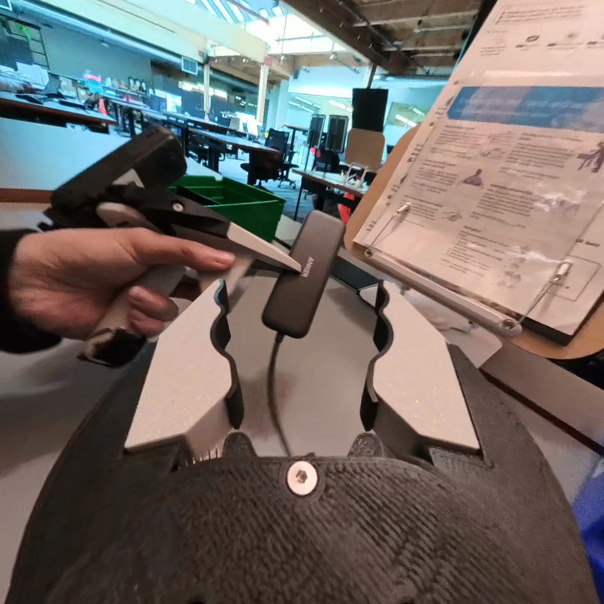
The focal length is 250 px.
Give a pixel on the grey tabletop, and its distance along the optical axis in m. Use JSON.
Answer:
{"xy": [320, 376], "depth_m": 0.299}

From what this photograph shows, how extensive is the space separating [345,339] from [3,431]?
33.9 cm

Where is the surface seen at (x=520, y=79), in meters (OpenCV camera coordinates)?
(0.288, -0.293, 0.333)

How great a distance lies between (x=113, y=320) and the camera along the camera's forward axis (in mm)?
174

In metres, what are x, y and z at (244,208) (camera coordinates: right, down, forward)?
(-0.110, -0.179, 0.485)

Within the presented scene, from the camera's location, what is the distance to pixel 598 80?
0.958 feet

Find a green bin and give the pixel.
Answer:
[235, 202]

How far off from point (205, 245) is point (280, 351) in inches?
6.64

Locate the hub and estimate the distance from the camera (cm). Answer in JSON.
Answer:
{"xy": [307, 261], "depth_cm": 21.8}

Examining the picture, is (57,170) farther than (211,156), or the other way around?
(211,156)

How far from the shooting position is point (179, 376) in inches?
2.95

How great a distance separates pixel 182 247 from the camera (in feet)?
0.573

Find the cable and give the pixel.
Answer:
[273, 392]

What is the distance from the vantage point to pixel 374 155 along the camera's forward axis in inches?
69.71

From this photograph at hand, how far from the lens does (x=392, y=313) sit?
0.336 ft

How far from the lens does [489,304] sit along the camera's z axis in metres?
0.305

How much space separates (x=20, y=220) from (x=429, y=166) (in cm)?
69.2

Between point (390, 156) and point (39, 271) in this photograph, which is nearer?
point (39, 271)

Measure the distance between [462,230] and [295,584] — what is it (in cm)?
39.2

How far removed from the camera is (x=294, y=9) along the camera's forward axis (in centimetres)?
455.3

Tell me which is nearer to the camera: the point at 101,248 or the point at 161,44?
the point at 101,248
